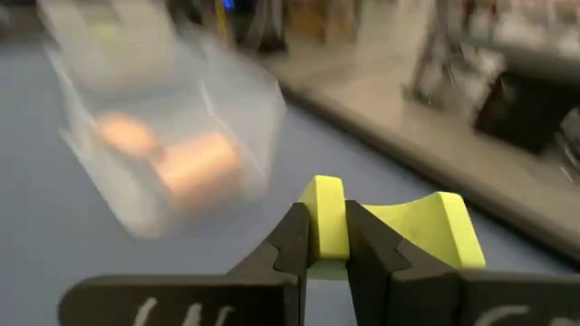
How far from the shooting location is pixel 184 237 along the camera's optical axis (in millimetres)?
208

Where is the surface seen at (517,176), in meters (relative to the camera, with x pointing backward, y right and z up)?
(-1.691, 1.316, -0.065)

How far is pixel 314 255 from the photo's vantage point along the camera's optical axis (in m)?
0.087

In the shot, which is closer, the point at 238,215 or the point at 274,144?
the point at 238,215

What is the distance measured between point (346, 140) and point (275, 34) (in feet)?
9.364

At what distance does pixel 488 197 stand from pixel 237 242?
20.4cm

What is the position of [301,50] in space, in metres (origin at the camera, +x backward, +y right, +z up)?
(-3.193, 0.102, 1.259)

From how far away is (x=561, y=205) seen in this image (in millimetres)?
1513

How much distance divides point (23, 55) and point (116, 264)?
0.506 meters

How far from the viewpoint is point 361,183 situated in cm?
26.8

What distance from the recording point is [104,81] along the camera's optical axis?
14.42 inches

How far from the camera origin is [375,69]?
2923mm

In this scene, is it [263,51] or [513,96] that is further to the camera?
[263,51]

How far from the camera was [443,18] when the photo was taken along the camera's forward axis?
6.807 feet

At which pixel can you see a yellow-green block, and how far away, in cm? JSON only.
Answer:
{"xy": [426, 230], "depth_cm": 10.7}

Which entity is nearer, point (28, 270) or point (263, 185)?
point (28, 270)

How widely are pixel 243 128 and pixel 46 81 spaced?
0.309 metres

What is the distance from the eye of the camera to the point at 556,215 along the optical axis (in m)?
1.449
